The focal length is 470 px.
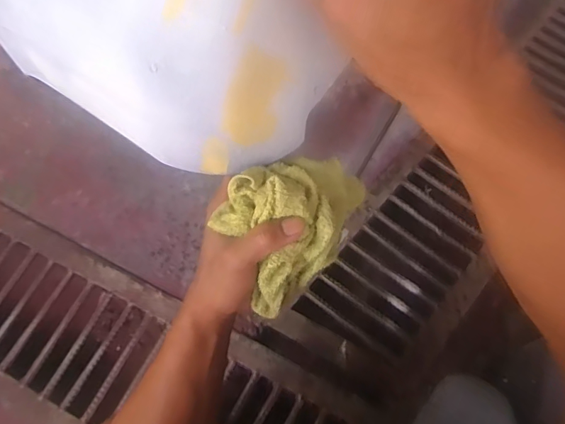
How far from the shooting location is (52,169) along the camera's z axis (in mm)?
1075

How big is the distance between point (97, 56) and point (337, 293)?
0.758 meters

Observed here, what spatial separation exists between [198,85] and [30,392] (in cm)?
90.7

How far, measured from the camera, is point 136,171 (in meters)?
1.038

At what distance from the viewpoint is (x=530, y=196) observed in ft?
0.839

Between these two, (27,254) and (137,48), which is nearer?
(137,48)

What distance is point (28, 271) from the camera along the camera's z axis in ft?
3.380

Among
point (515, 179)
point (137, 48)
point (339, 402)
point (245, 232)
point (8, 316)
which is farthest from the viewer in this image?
point (8, 316)

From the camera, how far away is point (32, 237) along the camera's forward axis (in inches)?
41.06

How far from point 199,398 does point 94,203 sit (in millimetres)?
749

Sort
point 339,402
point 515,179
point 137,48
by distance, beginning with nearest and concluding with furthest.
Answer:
point 515,179, point 137,48, point 339,402

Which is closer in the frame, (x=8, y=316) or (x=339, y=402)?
(x=339, y=402)

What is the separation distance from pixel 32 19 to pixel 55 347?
2.592 ft

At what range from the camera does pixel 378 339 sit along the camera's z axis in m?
0.950

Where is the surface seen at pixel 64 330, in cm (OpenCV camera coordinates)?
(-44.6, 24.3, 98.1)

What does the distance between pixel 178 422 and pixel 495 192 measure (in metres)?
0.298

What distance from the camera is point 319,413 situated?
0.911 metres

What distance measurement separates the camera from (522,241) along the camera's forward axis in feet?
0.896

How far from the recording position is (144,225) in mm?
1009

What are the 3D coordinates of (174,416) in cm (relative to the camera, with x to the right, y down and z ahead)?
(-8.7, 16.5, 38.6)

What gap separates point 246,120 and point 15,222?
0.917 metres

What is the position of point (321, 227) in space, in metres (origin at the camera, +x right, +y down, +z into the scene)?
(0.030, 0.012, 0.369)

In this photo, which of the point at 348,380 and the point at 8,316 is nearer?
the point at 348,380
